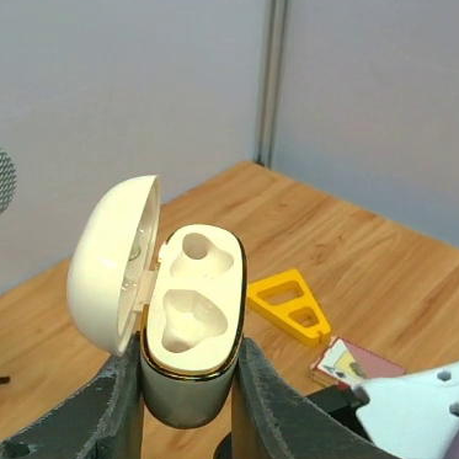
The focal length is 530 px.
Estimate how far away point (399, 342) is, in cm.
67.4
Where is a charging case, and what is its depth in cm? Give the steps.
Location: (180, 294)
Opposite edges: (80, 238), (236, 358)
Apparent size = sqrt((236 - 80)^2 + (358 - 238)^2) = 197 px
True size: about 4.2 cm
Distance from the camera = focal length * true size / apparent size = 530 * 4.2 / 197 = 11.3 cm
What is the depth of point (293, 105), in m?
0.97
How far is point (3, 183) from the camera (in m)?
0.27
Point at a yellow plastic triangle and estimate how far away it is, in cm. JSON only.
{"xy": [282, 298], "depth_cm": 73.2}
